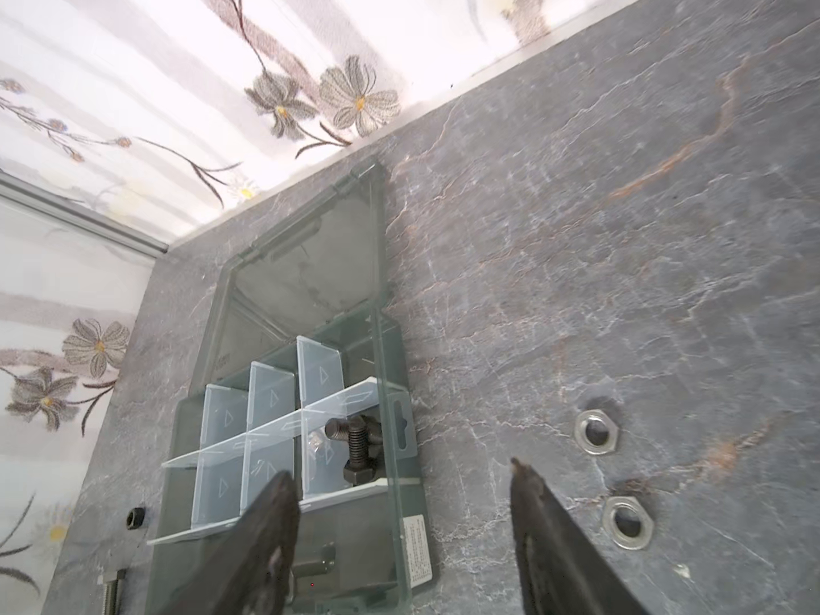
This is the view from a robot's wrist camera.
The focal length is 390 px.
Does the silver nut located at (628, 521) fall inside the right half of the frame?
Yes.
After a horizontal flip of this photo, the gripper would be on which side of the silver nut located at (628, 521): left or right?
Right.
